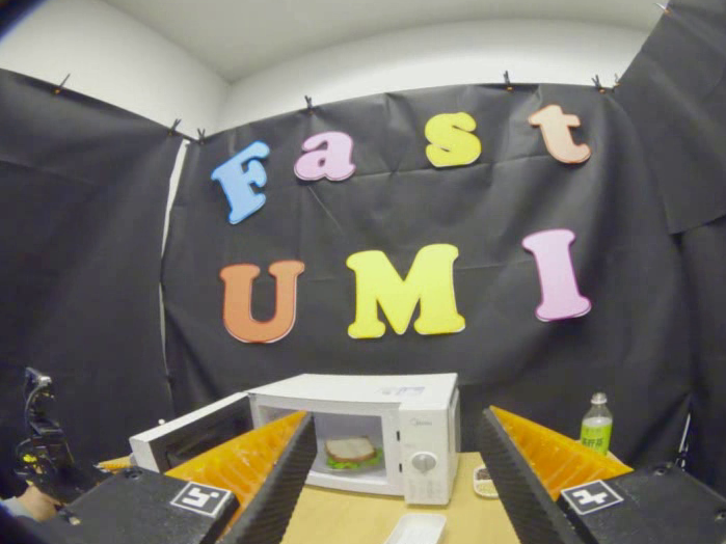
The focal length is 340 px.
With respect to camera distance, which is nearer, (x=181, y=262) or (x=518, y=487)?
(x=518, y=487)

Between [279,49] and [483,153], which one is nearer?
[483,153]

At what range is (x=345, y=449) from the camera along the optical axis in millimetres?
684

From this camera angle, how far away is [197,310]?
3.473 ft

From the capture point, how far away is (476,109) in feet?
3.404

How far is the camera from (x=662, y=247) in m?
0.708

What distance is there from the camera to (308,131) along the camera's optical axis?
1.177m

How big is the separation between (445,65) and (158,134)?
1.547m

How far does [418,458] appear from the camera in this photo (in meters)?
0.476

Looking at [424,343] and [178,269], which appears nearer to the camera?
[424,343]

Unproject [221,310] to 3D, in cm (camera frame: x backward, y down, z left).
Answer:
(-106.5, 14.7, 48.8)

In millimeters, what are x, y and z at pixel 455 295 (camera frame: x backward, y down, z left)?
(-939, 76, -268)

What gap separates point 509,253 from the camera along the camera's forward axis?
2.995 feet

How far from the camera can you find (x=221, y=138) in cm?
119.2

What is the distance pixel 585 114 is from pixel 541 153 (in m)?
0.315

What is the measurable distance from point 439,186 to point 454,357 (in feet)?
1.984

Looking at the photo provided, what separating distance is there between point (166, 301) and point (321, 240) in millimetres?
629
